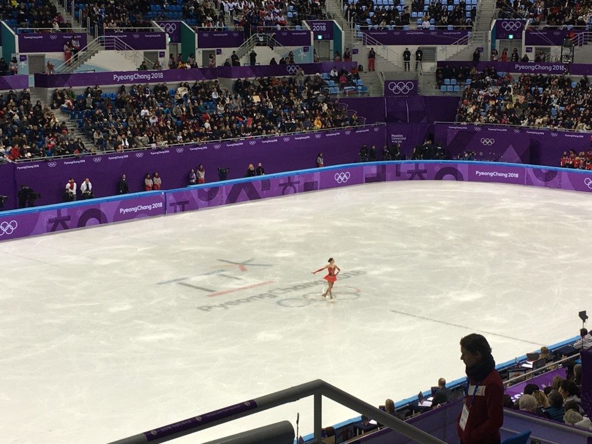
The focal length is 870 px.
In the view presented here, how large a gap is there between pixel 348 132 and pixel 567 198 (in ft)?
40.4

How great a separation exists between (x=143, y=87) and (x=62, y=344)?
2310 cm

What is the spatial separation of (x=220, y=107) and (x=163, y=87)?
2.98m

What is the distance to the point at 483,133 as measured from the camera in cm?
4622

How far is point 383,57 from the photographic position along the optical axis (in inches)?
2056

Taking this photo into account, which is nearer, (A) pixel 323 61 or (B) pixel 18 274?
(B) pixel 18 274

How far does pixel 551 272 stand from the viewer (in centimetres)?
2572

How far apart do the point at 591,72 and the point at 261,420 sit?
115ft

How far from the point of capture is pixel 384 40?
170 ft

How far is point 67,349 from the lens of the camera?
19266mm

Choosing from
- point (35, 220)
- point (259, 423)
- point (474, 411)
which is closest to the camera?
point (474, 411)

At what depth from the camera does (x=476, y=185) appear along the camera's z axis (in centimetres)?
4256

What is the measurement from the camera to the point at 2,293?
23.7 m

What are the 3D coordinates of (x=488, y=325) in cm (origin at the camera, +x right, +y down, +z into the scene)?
(465, 249, 2103)

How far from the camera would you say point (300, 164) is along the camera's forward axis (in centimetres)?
4419

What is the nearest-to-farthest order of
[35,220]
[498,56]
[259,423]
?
[259,423]
[35,220]
[498,56]

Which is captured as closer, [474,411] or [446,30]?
[474,411]

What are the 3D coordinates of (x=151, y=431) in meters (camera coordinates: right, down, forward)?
(-0.62, 0.90, 3.75)

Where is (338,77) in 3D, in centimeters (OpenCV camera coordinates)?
(239, -812, 4909)

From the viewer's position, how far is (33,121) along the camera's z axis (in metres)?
35.4

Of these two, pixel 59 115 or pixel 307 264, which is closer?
pixel 307 264

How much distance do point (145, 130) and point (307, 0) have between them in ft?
61.1

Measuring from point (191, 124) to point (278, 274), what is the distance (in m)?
16.7
